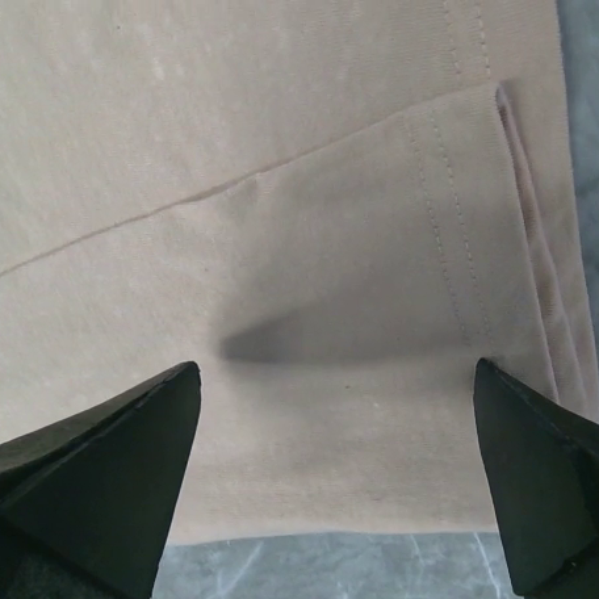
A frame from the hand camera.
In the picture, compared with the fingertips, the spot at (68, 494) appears lower.
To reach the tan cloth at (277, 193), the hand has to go left.
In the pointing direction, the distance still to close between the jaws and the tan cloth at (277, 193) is 3.1cm.
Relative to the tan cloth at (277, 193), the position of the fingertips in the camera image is lower.
